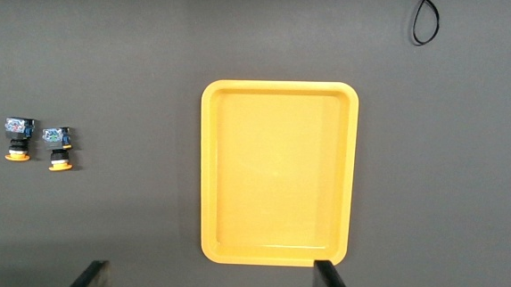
To fit around the yellow tray, the fingers should spread 0.265 metres.
